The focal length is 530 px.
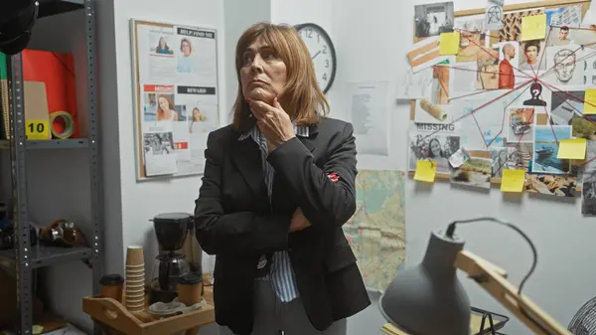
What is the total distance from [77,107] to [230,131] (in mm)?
995

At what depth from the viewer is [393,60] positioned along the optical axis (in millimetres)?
2529

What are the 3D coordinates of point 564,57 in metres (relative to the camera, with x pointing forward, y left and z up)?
(2.04, -1.03, 0.43)

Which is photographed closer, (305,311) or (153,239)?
(305,311)

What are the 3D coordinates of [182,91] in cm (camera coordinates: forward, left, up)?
(231, 51, 33)

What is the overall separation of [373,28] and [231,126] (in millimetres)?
1278

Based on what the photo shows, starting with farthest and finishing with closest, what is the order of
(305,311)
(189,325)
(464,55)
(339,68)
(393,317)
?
(339,68) > (464,55) > (189,325) > (305,311) > (393,317)

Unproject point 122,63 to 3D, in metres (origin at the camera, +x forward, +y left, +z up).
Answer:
(2.12, 0.70, 0.42)

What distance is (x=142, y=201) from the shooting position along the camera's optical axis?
2213 millimetres

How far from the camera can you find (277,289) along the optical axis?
139 centimetres

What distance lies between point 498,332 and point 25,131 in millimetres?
2046

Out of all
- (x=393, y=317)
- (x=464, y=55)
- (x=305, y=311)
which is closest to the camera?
(x=393, y=317)

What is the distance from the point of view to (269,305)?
4.58ft

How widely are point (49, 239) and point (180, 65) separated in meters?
0.92

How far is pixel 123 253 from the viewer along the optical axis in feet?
7.08

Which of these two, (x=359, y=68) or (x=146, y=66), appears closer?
(x=146, y=66)

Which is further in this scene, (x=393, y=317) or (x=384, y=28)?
(x=384, y=28)

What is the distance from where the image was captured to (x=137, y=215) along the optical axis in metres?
2.20

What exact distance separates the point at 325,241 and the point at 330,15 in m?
1.64

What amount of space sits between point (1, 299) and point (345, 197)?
1.75 m

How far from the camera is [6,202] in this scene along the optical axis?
2.63 meters

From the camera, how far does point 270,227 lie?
136 centimetres

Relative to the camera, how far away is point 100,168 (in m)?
2.23
